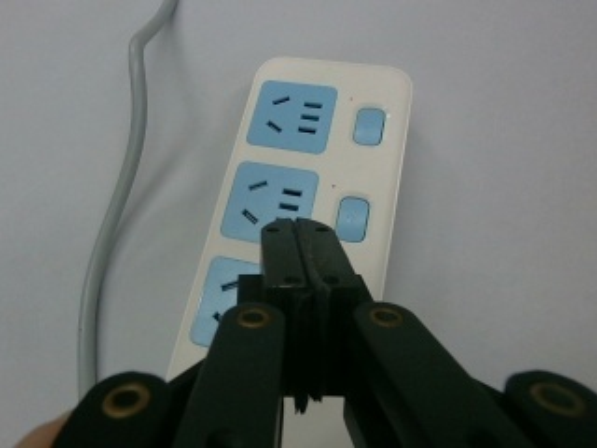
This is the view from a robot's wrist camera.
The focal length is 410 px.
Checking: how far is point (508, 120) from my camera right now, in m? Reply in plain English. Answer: In this image, the depth of point (508, 120) is roughly 0.203 m.
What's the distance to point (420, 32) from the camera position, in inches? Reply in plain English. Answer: Relative to the camera, point (420, 32) sits at a depth of 8.8 in.
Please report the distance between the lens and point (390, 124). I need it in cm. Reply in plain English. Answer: From the viewpoint of this photo, point (390, 124) is 17.2 cm away.
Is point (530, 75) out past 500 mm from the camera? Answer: No.
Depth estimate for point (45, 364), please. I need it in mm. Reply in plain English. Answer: Point (45, 364) is at a depth of 174 mm.
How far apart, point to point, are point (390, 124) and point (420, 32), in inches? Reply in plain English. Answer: The estimated distance from point (420, 32) to point (390, 124) is 3.4 in.
